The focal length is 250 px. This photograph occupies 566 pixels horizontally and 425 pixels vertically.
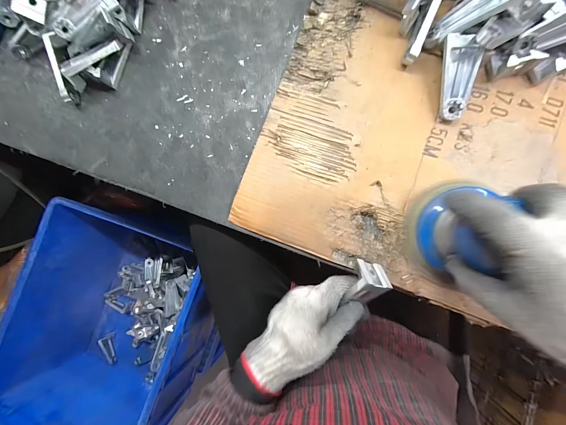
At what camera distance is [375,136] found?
332 mm

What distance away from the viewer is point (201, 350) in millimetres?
789

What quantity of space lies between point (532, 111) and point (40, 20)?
677 mm

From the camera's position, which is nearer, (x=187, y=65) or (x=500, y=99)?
(x=500, y=99)

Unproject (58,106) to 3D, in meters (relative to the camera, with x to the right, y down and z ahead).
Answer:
(-0.360, -0.171, 0.404)

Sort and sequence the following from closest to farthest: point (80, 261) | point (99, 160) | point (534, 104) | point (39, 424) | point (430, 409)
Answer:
point (430, 409), point (534, 104), point (99, 160), point (39, 424), point (80, 261)

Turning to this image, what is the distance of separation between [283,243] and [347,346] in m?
0.18

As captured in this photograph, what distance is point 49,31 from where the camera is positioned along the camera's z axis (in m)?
0.37

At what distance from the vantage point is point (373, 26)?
348 millimetres

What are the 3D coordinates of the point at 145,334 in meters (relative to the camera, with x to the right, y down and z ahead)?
(-0.410, 0.364, 0.751)

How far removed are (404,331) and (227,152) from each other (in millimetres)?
412

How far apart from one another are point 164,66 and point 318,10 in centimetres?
24.6

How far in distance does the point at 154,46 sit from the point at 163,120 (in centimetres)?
12.6

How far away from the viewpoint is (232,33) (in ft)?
1.25

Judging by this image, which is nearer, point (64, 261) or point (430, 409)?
point (430, 409)

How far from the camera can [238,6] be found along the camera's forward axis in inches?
15.08

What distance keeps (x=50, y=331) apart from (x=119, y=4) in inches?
31.78

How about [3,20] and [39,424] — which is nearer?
[3,20]

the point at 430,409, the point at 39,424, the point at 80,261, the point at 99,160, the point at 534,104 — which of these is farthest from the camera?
the point at 80,261

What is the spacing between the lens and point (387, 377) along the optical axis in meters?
0.30

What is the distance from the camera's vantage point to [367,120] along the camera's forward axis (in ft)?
1.10

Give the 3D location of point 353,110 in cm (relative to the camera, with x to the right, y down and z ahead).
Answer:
(9.6, -13.8, 34.0)

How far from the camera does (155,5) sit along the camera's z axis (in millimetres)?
402
